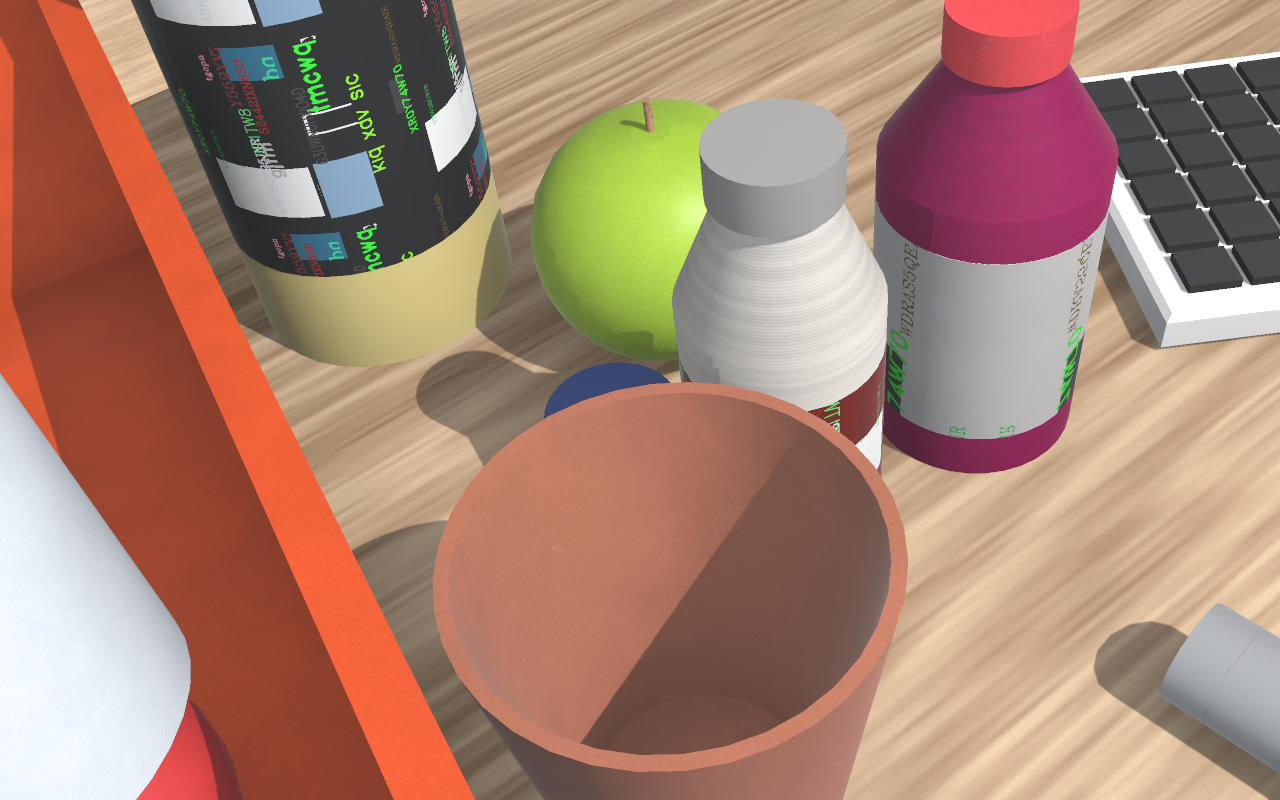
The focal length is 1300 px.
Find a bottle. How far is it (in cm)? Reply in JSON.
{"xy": [990, 237], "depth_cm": 31.1}
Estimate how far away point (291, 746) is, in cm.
33.4
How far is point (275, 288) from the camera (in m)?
0.42
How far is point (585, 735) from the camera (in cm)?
31.1
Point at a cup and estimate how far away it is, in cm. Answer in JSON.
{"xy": [675, 597], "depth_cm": 30.7}
